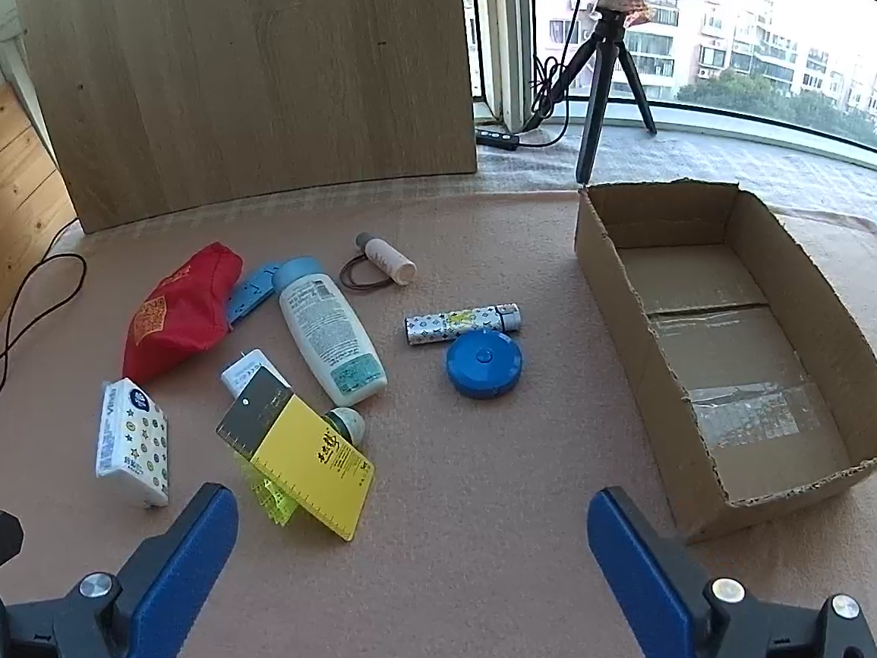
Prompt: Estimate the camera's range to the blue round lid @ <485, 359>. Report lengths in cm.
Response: 29.8 cm.

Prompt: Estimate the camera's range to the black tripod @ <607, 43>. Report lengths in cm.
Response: 37.4 cm.

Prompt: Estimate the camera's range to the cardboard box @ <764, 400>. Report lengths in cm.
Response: 25.1 cm.

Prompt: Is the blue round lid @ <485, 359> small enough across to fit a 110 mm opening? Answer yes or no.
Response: Yes.

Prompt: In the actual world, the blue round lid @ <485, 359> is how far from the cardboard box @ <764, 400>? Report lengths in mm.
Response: 200 mm.

